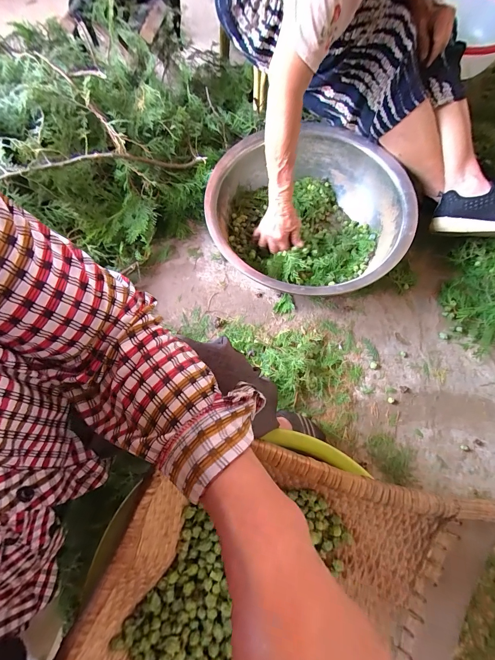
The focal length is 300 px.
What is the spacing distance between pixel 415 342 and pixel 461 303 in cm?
14.6

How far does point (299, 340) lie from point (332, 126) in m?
0.530

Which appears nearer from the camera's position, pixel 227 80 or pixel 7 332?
pixel 7 332

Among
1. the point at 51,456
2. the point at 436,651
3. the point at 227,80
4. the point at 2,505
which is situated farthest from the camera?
the point at 227,80

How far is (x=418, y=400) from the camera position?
657mm

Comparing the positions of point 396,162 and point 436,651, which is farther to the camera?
point 396,162

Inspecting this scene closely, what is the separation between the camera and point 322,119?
0.739 metres

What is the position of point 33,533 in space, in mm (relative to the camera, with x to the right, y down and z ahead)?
(-201, 192, 281)

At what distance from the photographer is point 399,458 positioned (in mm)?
614

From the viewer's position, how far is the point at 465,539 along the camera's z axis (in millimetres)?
372

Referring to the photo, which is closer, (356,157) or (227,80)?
(356,157)

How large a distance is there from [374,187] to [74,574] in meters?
0.991

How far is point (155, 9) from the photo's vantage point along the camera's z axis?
2.350 ft

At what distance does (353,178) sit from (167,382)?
2.566ft

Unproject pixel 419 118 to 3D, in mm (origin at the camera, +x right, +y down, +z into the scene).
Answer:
(355, -436, 616)

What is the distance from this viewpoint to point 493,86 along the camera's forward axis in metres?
1.004

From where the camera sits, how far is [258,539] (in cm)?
14.8

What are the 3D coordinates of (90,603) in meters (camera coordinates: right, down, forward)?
(-0.179, 0.312, 0.341)

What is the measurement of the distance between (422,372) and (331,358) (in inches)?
8.13

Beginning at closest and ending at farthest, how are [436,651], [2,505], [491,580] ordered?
[2,505] → [436,651] → [491,580]

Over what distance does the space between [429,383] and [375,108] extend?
1.989ft

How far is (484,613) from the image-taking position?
20.54 inches

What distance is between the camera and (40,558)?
1.002 feet
